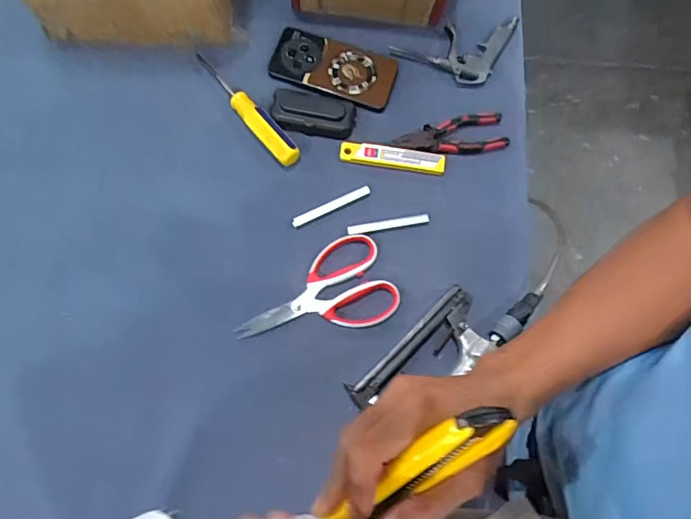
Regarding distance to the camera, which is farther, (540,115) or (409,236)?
(540,115)

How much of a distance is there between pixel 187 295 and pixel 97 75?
330 millimetres

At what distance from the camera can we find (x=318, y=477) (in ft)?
1.647

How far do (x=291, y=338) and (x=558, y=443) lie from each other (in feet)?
0.977

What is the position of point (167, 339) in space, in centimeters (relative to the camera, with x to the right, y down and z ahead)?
(-19.8, 8.9, 52.2)

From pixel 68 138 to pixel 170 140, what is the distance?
0.131 metres

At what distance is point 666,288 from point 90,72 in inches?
27.17

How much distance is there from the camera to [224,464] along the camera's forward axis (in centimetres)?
49.3

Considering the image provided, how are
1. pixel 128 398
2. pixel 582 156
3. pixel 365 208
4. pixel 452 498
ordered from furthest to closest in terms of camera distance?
pixel 582 156 > pixel 365 208 > pixel 128 398 > pixel 452 498

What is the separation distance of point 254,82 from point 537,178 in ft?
3.491

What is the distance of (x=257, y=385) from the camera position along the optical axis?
0.526 m

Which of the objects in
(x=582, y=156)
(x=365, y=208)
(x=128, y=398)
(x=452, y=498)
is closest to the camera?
(x=452, y=498)

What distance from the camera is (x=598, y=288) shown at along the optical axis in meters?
0.349

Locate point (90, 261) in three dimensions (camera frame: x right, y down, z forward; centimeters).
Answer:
(-29.8, 0.3, 54.9)

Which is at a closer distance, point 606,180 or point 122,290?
point 122,290

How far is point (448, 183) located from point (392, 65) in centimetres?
17.8

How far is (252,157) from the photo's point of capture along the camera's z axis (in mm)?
601

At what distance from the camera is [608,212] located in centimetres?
142.7

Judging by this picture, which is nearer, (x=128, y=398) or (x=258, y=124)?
(x=128, y=398)

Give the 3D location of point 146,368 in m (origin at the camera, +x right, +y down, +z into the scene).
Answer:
(-0.216, 0.118, 0.509)

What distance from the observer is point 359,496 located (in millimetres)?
274

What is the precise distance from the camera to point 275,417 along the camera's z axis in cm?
51.9

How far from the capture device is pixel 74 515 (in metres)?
0.463
